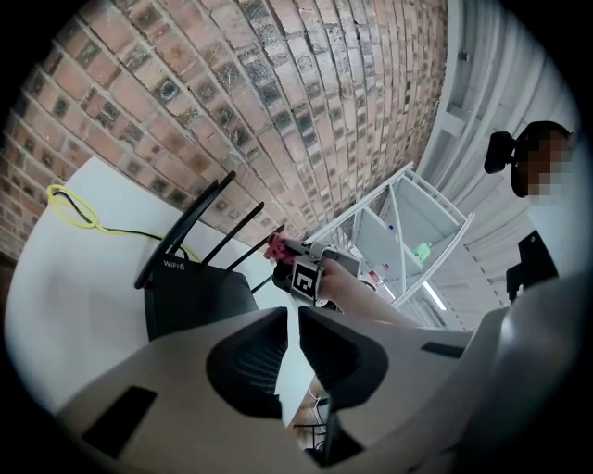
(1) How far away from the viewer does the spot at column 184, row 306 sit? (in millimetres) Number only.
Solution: 171
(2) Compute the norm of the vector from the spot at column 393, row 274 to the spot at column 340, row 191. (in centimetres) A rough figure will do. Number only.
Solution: 89
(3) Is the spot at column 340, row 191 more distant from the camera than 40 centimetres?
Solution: yes
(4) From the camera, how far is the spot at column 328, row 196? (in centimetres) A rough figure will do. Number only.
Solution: 72
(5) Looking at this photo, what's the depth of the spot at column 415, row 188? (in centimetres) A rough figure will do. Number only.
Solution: 83
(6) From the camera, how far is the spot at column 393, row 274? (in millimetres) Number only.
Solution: 1049
